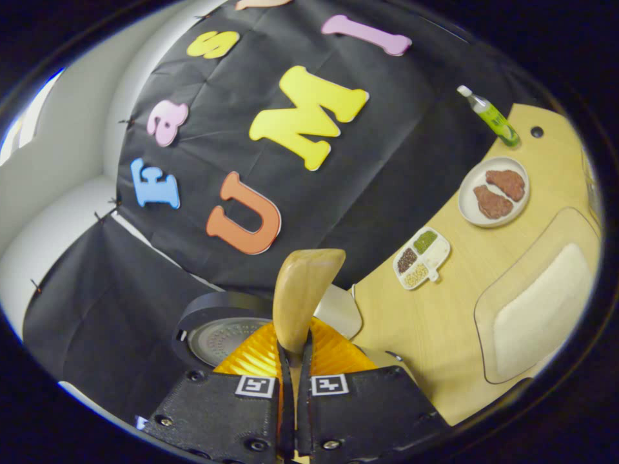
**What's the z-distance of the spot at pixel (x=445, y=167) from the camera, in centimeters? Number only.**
54.5

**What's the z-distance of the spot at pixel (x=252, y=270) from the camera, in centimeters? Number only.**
83.2

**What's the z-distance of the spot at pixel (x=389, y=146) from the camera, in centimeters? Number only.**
56.1

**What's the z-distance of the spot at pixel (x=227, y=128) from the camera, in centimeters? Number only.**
61.5

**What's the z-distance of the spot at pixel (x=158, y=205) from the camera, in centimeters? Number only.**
77.4

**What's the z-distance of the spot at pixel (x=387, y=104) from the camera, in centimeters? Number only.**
49.0

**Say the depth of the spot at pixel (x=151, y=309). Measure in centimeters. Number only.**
64.9

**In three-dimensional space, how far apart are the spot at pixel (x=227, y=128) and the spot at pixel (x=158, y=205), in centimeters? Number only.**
53.1

